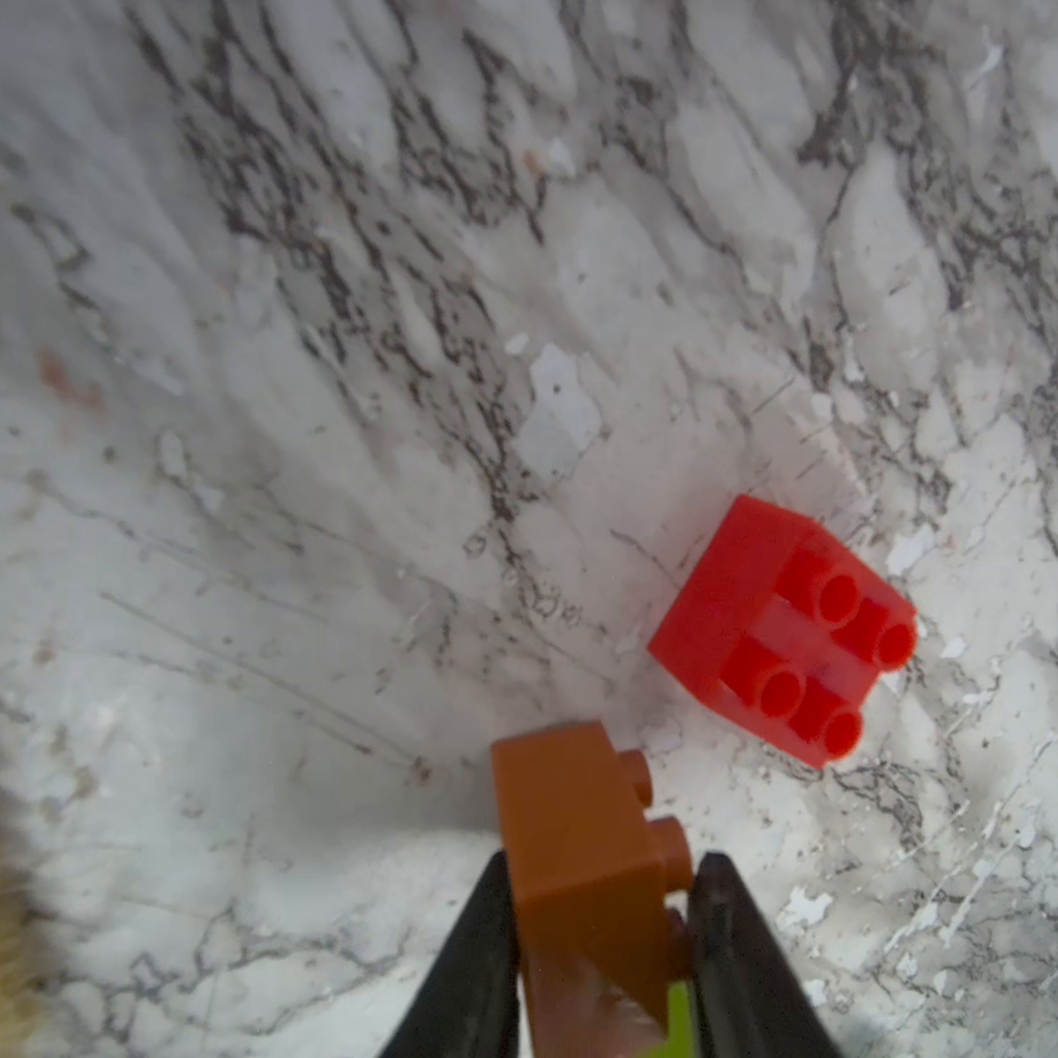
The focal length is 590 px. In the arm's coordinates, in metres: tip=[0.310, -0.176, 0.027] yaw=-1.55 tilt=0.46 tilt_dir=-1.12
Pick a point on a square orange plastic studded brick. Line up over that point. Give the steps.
Square orange plastic studded brick: pixel (575, 825)
Going straight down, the gripper lands at: (601, 875)
Error right in the picture ≈ -0.008 m
Error up in the picture ≈ 0.017 m
Picture right, in the arm's axes = (cos(yaw), sin(yaw)) = (cos(-1.55), sin(-1.55)) = (0.021, -1.000)
Picture up, in the arm's axes = (-sin(yaw), cos(yaw)) = (1.000, 0.021)
Move = error right · picture right + error up · picture up = -0.008 · (0.021, -1.000) + 0.017 · (1.000, 0.021) = (0.017, 0.008) m
New position = tip + move = (0.310, -0.176) + (0.017, 0.008) = (0.327, -0.168) m
Length of the move = √(0.017² + 0.008²) = 0.019 m
Lined up to begin with (within 0.02 m)? 0.019 < 0.02, so yes
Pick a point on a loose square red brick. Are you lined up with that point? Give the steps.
Loose square red brick: pixel (784, 623)
Going straight down, the gripper lands at: (601, 875)
Error right in the picture ≈ 0.027 m
Error up in the picture ≈ 0.038 m
Picture right, in the arm's axes = (cos(yaw), sin(yaw)) = (cos(-1.55), sin(-1.55)) = (0.021, -1.000)
Picture up, in the arm's axes = (-sin(yaw), cos(yaw)) = (1.000, 0.021)
Move = error right · picture right + error up · picture up = 0.027 · (0.021, -1.000) + 0.038 · (1.000, 0.021) = (0.039, -0.026) m
New position = tip + move = (0.310, -0.176) + (0.039, -0.026) = (0.349, -0.202) m
Length of the move = √(0.039² + (-0.026)²) = 0.047 m
Lined up (within 0.02 m)? 0.047 ≥ 0.02, so no
